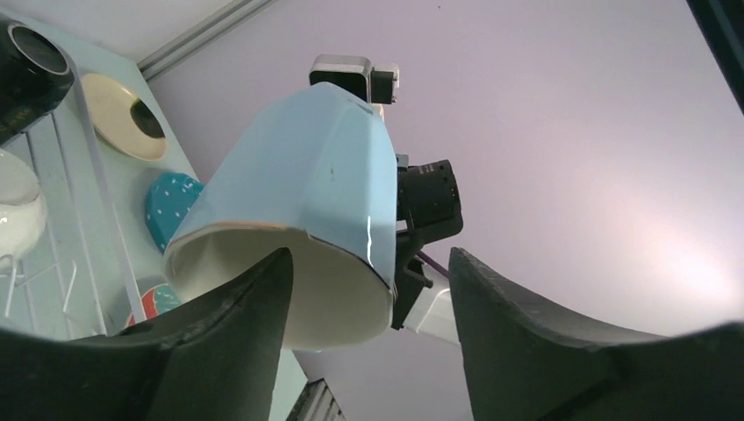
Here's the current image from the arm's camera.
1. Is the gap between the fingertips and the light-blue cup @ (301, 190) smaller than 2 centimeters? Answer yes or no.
no
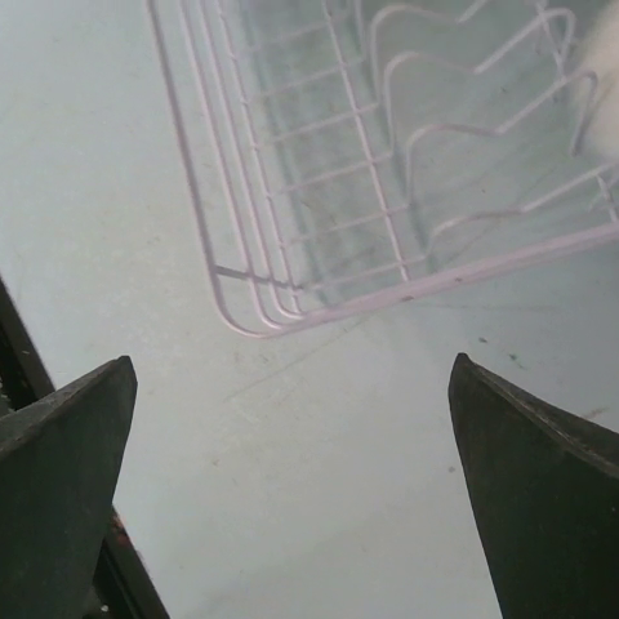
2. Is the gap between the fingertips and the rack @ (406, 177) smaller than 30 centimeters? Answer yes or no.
yes
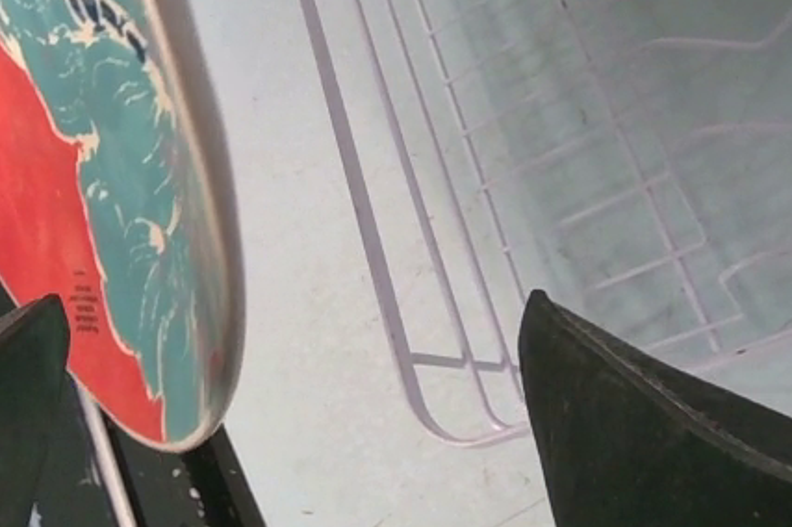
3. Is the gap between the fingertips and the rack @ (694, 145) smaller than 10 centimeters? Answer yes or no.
no
